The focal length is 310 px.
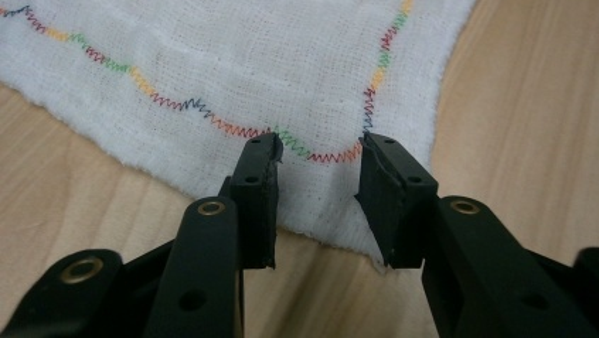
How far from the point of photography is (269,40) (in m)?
0.132

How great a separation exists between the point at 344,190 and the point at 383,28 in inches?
3.03

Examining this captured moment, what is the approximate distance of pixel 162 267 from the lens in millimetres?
68

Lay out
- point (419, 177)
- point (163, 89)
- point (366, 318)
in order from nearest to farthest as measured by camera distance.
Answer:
point (419, 177) < point (366, 318) < point (163, 89)

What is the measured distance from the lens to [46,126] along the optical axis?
11.7cm

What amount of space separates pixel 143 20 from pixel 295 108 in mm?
80

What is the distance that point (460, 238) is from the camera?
0.201 ft

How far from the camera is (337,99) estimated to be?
124 millimetres

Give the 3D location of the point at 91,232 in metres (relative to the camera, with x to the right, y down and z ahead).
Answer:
(-0.071, 0.022, 0.105)

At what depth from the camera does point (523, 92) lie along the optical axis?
5.01 inches

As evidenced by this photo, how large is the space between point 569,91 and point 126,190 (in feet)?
0.595

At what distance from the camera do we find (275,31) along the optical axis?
13.2 cm

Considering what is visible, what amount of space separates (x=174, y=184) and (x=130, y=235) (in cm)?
2.2

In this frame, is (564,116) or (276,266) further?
(564,116)

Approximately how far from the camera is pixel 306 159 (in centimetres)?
11.5

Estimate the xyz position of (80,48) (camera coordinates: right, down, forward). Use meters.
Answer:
(-0.093, -0.051, 0.129)

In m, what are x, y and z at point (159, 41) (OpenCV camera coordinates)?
(-0.060, -0.055, 0.131)

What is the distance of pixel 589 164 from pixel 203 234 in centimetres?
14.3

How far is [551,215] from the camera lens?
0.362 ft

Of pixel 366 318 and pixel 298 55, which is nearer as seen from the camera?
pixel 366 318

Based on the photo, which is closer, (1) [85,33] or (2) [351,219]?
(2) [351,219]

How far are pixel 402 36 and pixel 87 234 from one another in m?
0.147

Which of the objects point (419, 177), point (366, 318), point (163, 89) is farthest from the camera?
point (163, 89)
